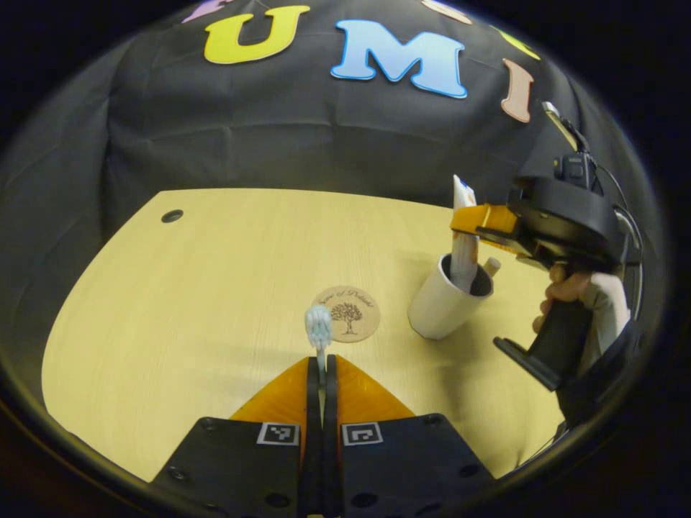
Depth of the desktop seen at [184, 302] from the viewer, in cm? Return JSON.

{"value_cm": 29.3}

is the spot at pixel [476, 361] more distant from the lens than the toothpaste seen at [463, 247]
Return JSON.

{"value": true}

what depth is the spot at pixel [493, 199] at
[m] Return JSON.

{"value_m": 0.729}

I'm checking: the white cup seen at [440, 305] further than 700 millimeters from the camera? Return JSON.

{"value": false}

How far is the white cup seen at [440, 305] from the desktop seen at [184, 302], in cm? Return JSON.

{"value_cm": 37.6}

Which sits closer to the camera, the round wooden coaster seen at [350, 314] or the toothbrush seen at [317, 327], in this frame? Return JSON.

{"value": "toothbrush"}

